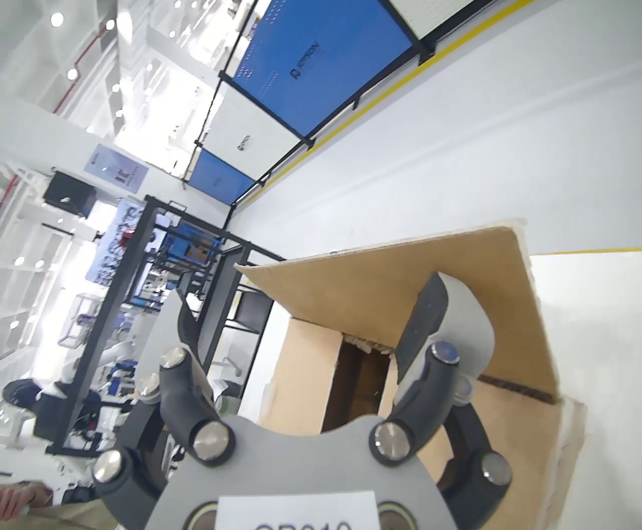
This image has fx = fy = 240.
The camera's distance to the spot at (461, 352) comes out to 0.08 metres.
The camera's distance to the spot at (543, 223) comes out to 0.86 metres.
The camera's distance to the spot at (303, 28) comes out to 1.82 metres.
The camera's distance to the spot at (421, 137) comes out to 1.54 metres.
